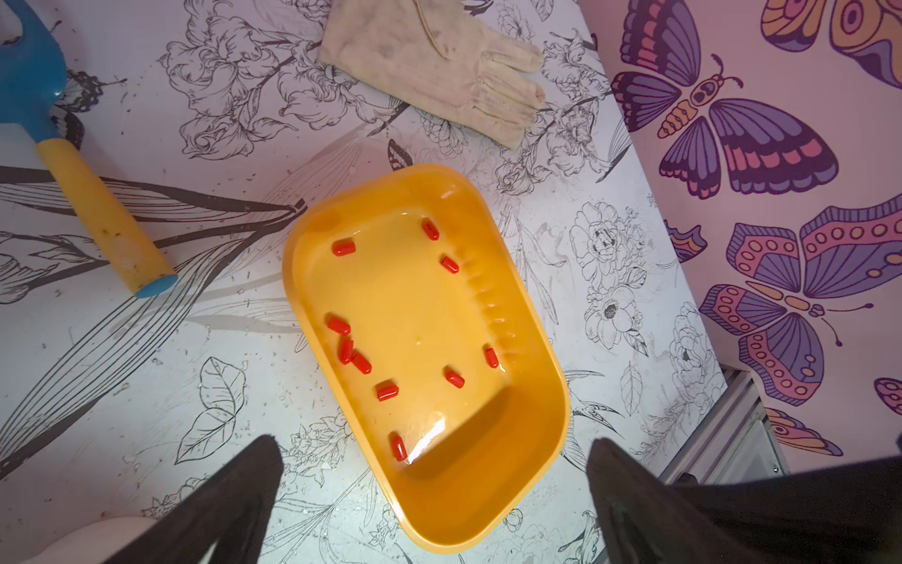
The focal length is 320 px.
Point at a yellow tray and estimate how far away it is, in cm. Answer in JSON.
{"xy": [420, 303], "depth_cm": 29.4}
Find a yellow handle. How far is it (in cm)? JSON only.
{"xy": [97, 215], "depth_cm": 19.5}
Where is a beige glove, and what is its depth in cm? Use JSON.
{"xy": [439, 67], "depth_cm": 33.6}
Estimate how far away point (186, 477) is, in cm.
21.3
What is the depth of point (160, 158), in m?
0.231
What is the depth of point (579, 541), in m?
0.333
